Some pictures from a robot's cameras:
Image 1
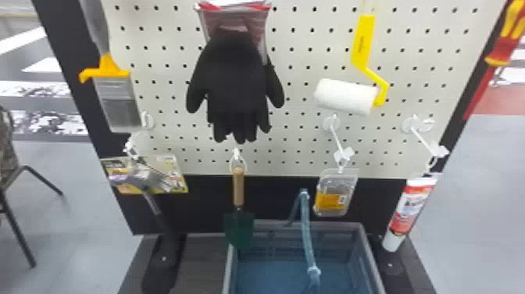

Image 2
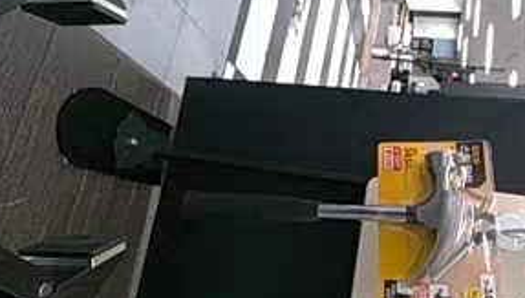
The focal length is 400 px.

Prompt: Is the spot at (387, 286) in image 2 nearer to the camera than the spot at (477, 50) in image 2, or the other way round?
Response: the spot at (387, 286) in image 2

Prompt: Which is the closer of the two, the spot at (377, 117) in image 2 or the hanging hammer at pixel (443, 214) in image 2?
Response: the hanging hammer at pixel (443, 214) in image 2

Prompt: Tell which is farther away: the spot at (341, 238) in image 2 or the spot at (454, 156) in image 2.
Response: the spot at (341, 238) in image 2

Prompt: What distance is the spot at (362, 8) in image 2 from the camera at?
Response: 471.9 centimeters

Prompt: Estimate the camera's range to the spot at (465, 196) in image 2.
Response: 29.3 centimeters

